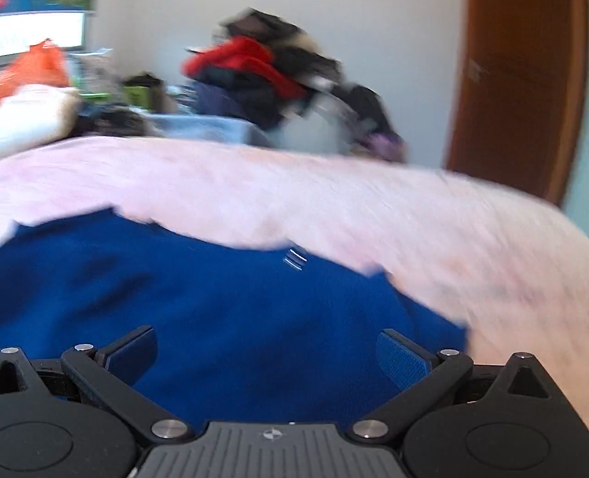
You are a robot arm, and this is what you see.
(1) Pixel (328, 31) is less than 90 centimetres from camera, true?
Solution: no
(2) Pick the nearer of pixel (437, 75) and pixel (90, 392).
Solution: pixel (90, 392)
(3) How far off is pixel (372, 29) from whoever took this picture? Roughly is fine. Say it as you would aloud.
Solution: one hundred ninety-six centimetres
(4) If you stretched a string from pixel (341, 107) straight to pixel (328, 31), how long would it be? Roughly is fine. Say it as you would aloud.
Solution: seventy-two centimetres
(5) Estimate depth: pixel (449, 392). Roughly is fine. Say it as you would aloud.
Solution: seven centimetres
